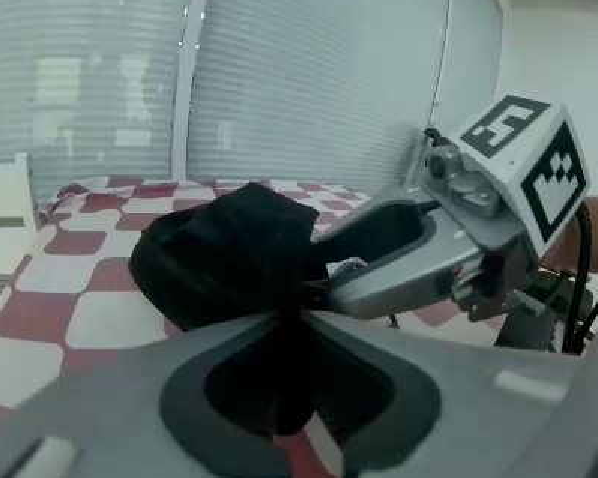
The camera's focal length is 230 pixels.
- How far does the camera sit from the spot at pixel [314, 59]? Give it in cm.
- The spot at pixel [314, 59] sits about 52.6 centimetres away.
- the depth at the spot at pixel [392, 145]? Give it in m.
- It's roughly 0.880 metres from the lens.
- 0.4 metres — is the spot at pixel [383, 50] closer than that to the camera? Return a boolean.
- False
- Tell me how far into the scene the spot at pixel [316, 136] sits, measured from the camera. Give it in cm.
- It's roughly 66.3 centimetres from the lens.
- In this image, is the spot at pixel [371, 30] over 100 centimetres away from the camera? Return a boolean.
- False
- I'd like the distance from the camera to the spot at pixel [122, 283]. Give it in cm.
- 21.3 centimetres from the camera.
